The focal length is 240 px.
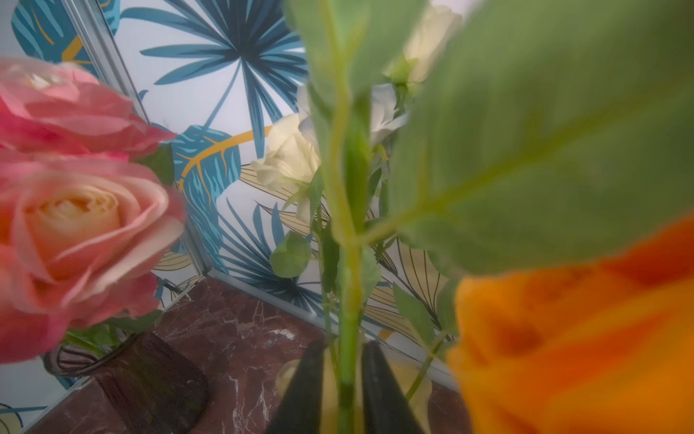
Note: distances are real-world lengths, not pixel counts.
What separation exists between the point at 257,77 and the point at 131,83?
30.3 centimetres

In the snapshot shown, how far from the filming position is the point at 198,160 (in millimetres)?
484

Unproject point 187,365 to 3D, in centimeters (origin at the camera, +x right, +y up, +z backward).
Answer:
(-23.9, -22.2, -38.0)

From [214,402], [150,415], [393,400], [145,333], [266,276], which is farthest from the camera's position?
[266,276]

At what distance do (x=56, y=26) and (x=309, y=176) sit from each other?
523 mm

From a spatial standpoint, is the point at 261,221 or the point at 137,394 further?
the point at 261,221

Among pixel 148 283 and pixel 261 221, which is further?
pixel 261 221

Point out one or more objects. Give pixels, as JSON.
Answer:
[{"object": "green stem", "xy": [347, 300]}]

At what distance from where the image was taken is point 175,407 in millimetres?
361

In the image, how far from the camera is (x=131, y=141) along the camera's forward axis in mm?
146

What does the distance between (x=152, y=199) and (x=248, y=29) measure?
292 mm

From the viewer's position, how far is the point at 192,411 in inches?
14.99

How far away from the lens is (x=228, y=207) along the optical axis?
51.4cm

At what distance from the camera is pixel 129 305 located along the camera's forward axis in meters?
0.12

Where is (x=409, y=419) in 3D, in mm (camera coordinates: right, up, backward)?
(17, -46, -59)

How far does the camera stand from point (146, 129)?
15.8 cm

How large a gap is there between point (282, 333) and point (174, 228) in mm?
446

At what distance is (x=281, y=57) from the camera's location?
0.31 m
